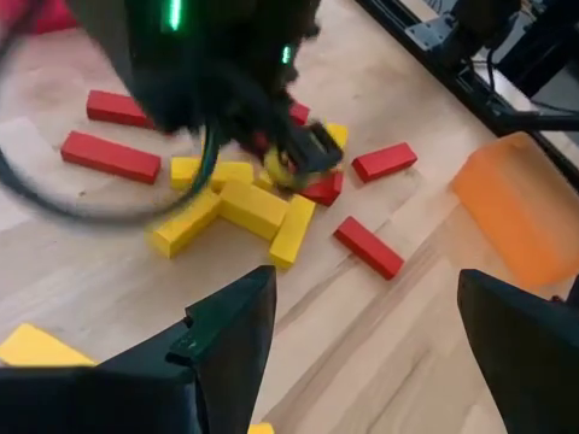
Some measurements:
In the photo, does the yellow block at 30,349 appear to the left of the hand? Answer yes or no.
Yes.
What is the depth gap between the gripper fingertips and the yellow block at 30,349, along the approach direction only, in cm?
11.2cm.
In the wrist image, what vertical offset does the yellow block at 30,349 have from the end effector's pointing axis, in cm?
Down by 11.0cm.
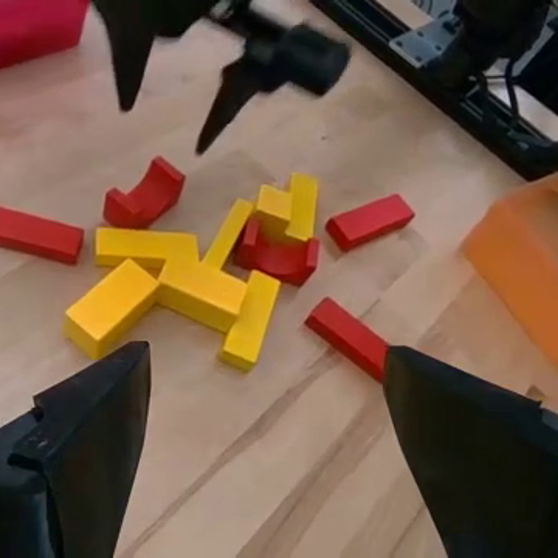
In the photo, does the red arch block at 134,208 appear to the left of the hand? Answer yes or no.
Yes.
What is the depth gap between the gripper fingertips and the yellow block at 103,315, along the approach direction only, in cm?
19.6cm.
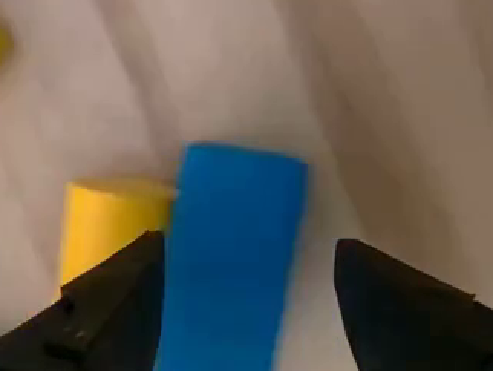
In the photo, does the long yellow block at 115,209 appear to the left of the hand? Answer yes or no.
Yes.
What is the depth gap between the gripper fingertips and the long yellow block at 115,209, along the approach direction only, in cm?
1.2cm.
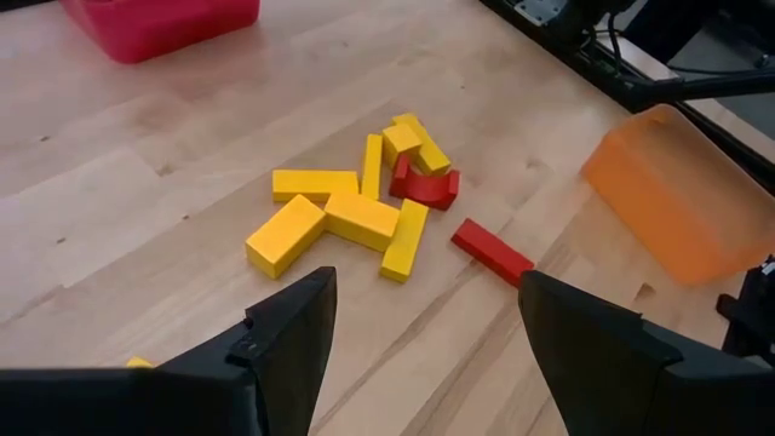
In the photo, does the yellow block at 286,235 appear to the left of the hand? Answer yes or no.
Yes.
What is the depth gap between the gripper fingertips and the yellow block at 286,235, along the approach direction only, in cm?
18.4cm.
